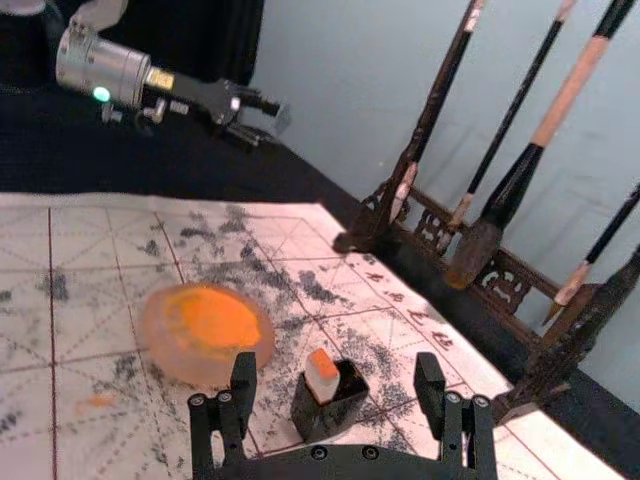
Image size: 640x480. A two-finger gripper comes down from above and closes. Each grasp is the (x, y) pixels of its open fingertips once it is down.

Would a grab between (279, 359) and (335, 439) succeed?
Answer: Yes

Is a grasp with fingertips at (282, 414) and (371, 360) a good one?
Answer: Yes

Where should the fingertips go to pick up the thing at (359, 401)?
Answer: [[283, 408], [375, 366]]

